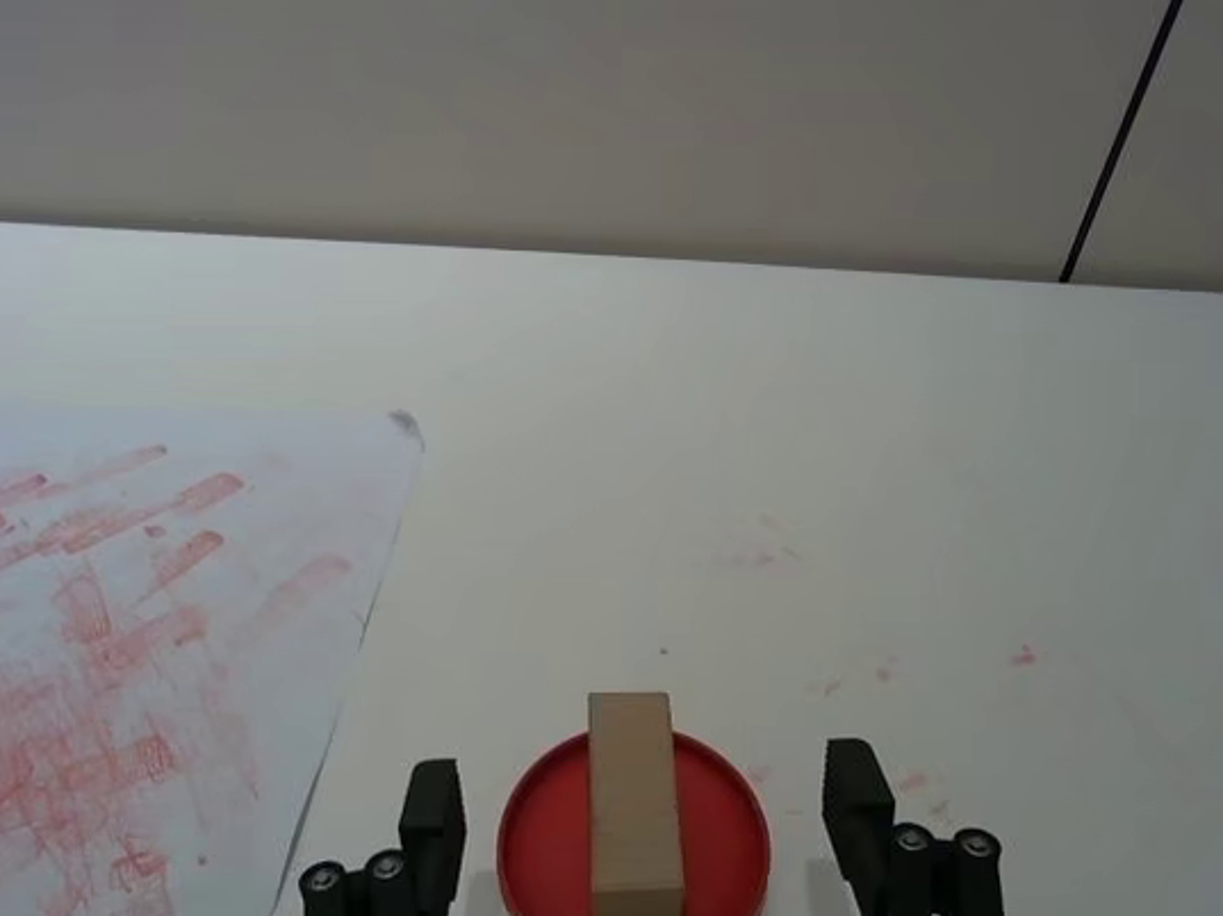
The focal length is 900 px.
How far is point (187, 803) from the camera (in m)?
0.229
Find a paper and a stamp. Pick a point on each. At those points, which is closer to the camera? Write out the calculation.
Paper: at (96, 684), depth ≈ 25.1 cm
Stamp: at (634, 814), depth ≈ 19.4 cm
Depths: 19.4 < 25.1
Answer: stamp
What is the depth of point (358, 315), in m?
0.373
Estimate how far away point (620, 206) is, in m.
0.406
